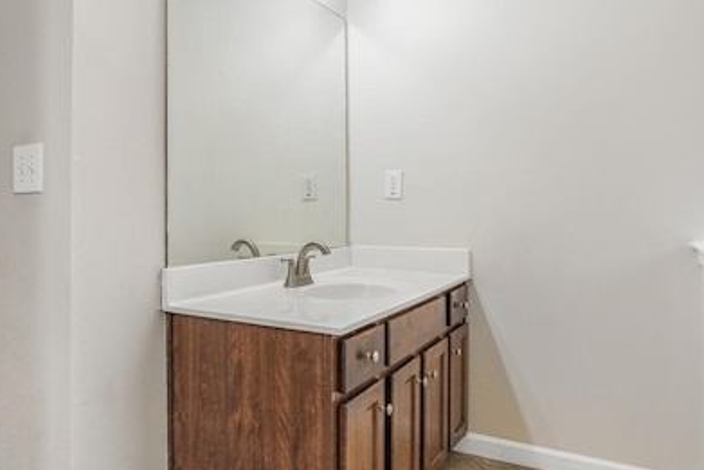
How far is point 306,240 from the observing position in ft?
7.64

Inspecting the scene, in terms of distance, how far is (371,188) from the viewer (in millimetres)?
2626

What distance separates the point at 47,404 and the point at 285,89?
4.90ft

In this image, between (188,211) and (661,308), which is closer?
(188,211)

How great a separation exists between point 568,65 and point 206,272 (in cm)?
162

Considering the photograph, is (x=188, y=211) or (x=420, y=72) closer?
(x=188, y=211)

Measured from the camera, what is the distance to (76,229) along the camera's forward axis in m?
1.27

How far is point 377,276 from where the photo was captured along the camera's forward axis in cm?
236

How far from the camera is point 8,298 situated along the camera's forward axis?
4.51 ft

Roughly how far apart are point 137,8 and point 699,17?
191cm

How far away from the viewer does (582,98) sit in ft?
7.42

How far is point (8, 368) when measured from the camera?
1380mm

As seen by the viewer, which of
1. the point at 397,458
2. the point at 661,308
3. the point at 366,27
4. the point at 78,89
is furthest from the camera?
the point at 366,27

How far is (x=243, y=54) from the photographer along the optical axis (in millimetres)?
2009

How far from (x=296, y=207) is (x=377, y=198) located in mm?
479

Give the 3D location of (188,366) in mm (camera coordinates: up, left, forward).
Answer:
(-379, 474, 1527)

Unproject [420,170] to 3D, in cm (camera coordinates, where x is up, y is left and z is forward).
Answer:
(29, -29, 252)

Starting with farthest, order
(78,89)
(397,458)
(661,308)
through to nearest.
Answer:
1. (661,308)
2. (397,458)
3. (78,89)

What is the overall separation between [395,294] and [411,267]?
2.02ft

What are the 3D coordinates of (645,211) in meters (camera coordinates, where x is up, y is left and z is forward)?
(0.09, -1.06, 2.18)

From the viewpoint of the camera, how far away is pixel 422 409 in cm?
188

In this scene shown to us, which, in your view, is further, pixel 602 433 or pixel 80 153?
pixel 602 433

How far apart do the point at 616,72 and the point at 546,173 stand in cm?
43
